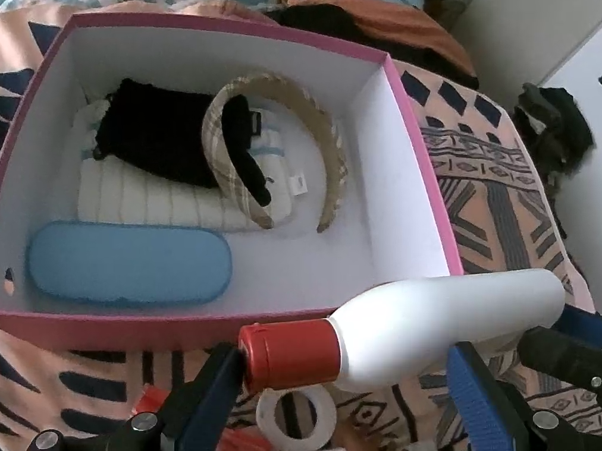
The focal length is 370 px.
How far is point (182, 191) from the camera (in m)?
0.25
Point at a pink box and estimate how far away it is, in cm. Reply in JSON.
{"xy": [389, 233], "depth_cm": 30.5}
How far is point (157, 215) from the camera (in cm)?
24.0
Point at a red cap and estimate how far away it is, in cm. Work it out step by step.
Pixel: (296, 353)
Edge pixels: (286, 322), (295, 387)
Span in the image = √((295 - 286)² + (387 - 322)²) = 66 px
True span ≈ 2.1 cm
Depth = focal length × true span / span in the image = 370 × 2.1 / 66 = 11.8 cm
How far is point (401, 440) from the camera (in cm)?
25.7
